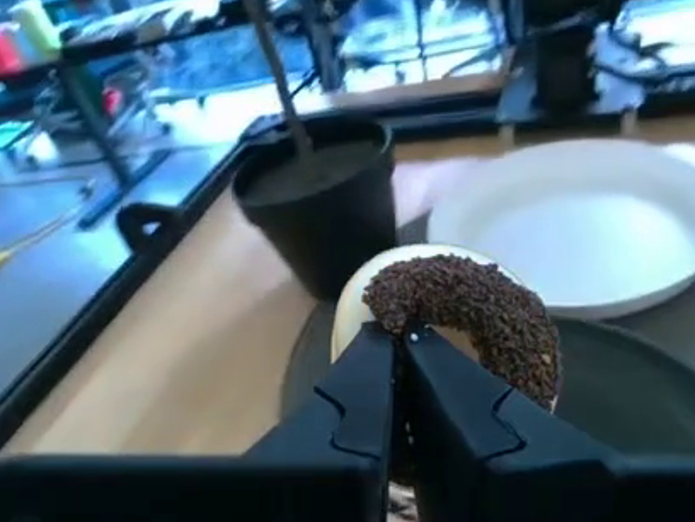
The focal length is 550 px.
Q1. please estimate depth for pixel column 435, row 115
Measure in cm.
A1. 60.5 cm

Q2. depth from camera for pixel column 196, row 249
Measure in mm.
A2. 542 mm

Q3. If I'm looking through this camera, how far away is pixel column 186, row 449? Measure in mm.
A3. 346 mm

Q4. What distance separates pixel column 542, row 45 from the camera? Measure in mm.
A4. 493 mm

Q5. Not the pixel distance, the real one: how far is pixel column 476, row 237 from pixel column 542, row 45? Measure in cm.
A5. 20.8 cm

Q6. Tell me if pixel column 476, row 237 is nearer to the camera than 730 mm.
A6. yep

